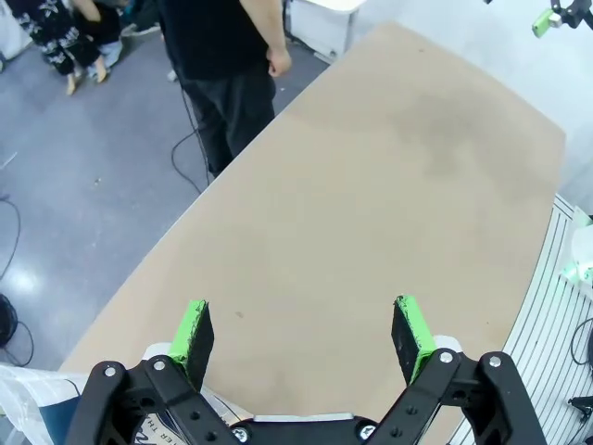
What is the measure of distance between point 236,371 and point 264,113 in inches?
31.15

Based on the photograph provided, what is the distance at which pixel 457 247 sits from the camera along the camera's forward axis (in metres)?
0.546

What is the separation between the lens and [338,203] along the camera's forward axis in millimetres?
577

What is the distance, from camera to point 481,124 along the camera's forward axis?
0.649 metres

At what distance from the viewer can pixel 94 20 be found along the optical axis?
66.55 inches

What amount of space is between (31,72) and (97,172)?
5.501 feet

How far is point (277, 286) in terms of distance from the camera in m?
0.526

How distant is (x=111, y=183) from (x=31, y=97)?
1.395m

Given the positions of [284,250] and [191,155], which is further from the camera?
[191,155]

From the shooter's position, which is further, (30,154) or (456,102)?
(30,154)

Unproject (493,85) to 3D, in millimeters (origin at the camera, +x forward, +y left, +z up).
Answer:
(701, -504, 360)

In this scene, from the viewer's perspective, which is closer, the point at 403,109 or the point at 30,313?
the point at 403,109

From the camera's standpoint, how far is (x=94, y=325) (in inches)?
19.58

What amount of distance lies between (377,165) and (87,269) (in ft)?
4.932

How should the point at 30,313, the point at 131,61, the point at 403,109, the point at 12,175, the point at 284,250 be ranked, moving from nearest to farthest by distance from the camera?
the point at 284,250 < the point at 403,109 < the point at 30,313 < the point at 12,175 < the point at 131,61

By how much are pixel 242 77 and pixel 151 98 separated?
132.2 centimetres

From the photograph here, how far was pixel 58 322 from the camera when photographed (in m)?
1.344

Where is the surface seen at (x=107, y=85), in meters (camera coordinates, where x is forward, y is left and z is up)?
(1.929, 1.300, 0.976)

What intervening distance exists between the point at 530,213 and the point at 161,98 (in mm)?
1987

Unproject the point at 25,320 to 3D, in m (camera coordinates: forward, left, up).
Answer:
(1.332, 1.451, -0.501)

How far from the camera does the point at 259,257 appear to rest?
0.543 metres

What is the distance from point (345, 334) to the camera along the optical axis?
497 millimetres

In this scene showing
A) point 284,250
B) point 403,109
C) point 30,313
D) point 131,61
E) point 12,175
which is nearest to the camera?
point 284,250
